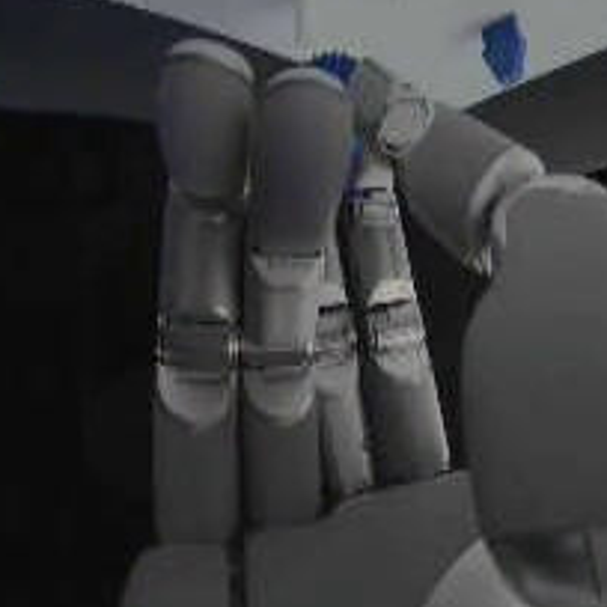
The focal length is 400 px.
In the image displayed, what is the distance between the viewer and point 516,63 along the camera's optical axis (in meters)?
0.14

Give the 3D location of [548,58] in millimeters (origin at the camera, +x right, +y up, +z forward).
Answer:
(133, 113, 179)

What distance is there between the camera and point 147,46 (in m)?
0.17

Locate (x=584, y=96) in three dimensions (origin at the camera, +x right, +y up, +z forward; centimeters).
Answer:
(21.3, 13.1, 24.0)

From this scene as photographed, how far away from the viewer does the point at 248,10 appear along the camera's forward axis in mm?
143

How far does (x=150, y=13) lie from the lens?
148 mm

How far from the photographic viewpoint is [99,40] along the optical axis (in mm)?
157

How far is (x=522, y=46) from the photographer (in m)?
0.14

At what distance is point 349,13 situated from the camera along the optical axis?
148mm

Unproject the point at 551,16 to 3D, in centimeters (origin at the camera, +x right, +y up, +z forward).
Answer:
(11.0, 11.0, 14.2)

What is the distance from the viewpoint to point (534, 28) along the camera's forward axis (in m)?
0.15

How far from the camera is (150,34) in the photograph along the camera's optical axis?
0.16 metres
